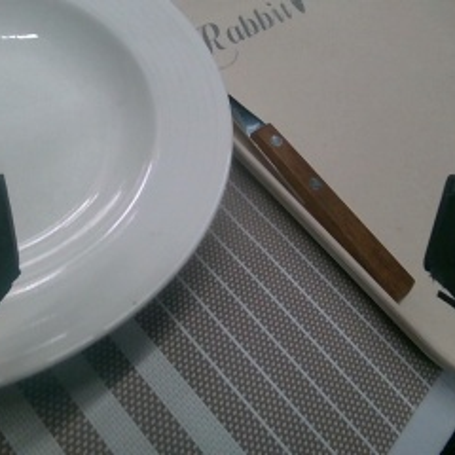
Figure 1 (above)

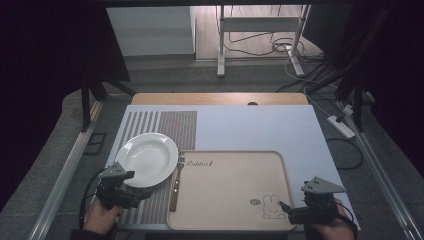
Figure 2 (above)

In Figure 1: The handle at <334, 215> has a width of 14 mm.
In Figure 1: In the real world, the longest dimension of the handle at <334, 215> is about 98 mm.
